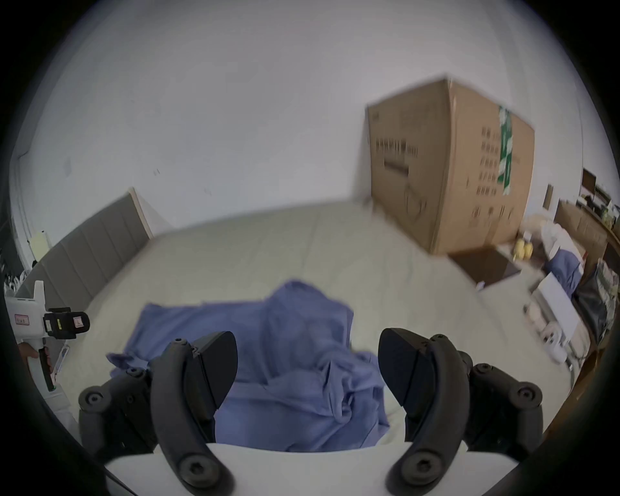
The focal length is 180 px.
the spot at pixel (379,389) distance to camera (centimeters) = 22.0
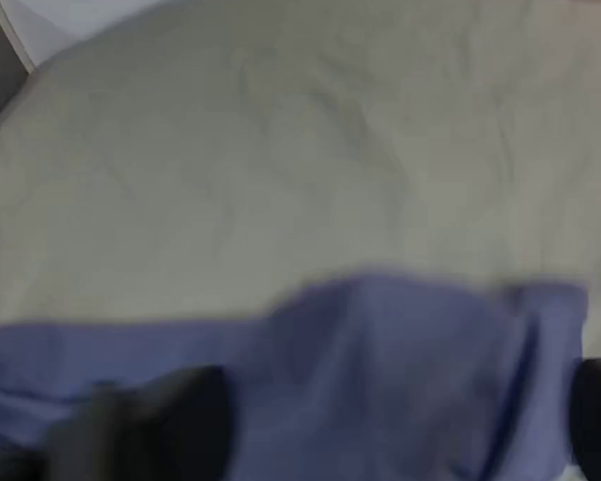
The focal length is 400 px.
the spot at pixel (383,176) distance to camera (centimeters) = 31.3
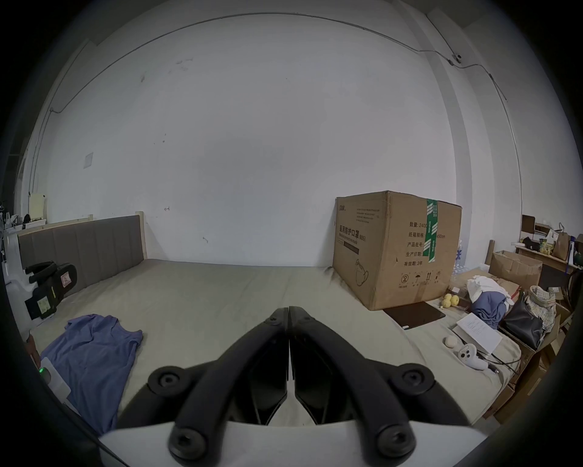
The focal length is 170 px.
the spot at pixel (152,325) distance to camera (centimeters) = 42.0
